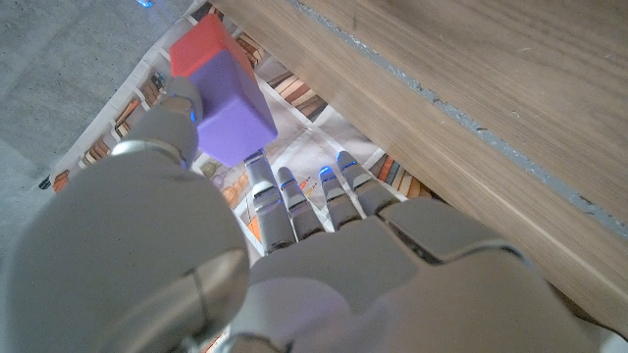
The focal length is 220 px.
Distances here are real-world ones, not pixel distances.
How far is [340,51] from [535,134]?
0.268m

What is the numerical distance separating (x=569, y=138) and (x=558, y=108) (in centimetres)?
3.1

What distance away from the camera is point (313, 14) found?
33.6 centimetres

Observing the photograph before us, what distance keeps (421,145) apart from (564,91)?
21.2 cm

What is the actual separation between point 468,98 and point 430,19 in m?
0.087

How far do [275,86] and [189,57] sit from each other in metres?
0.532

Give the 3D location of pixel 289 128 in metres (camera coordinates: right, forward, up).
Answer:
(-0.053, 0.604, 0.133)

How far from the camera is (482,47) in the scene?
18.5cm

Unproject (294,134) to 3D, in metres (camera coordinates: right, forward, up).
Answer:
(-0.039, 0.597, 0.117)

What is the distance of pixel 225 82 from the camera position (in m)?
0.120

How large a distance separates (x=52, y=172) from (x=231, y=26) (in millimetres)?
791

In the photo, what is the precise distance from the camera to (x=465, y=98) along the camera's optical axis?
0.775 feet

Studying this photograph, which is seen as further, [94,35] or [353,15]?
[94,35]

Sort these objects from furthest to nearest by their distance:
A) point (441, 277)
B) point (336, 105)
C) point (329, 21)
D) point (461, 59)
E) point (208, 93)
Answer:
1. point (336, 105)
2. point (329, 21)
3. point (461, 59)
4. point (208, 93)
5. point (441, 277)

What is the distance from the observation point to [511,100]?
0.200 meters

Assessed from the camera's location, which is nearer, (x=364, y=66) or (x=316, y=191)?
(x=364, y=66)

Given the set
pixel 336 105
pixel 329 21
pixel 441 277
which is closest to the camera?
pixel 441 277

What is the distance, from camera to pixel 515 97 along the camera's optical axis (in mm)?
195

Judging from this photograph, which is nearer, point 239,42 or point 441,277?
point 441,277

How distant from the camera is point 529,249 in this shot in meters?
0.357

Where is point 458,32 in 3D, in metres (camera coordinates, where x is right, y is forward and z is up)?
(0.130, 0.191, 0.119)

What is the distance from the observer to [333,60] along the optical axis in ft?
1.292

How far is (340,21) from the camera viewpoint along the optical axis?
30.0cm
